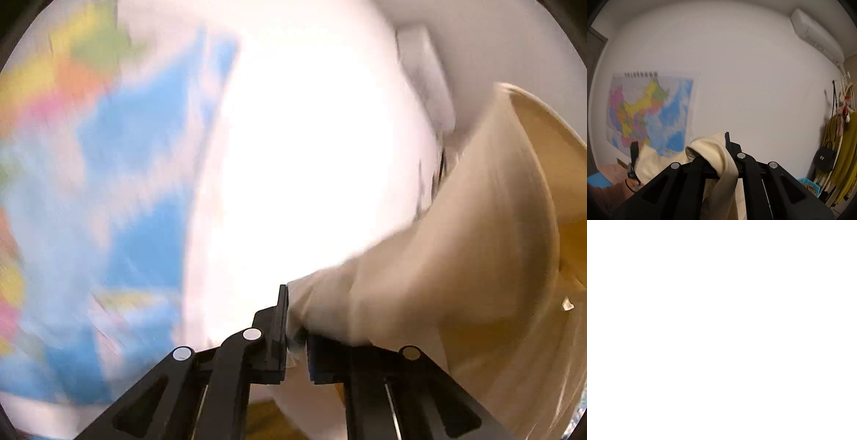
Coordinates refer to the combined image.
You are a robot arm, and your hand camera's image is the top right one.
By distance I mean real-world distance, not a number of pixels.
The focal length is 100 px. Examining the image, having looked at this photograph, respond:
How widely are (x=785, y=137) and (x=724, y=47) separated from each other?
0.679m

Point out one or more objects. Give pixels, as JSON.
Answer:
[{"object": "coat rack", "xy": [842, 98]}, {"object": "black bag", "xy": [825, 159]}, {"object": "air conditioner", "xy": [818, 33]}, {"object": "turquoise basket", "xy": [810, 185]}]

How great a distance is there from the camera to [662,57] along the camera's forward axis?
54.8cm

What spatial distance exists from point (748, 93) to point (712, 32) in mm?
497

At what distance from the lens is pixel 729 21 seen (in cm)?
59.0

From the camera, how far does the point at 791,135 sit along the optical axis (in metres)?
0.541

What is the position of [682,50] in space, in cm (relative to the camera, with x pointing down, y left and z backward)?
(-38.5, 25.6, -55.7)

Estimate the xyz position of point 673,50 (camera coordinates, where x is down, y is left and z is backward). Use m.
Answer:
(-0.400, 0.324, -0.554)

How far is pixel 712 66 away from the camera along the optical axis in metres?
0.558

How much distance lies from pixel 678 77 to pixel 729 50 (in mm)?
348

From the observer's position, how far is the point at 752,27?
23.52 inches

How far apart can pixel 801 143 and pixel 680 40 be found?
3.643ft

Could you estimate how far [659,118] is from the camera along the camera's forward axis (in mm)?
523

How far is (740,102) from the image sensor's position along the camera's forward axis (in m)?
0.545

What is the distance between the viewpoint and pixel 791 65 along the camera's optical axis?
591 millimetres
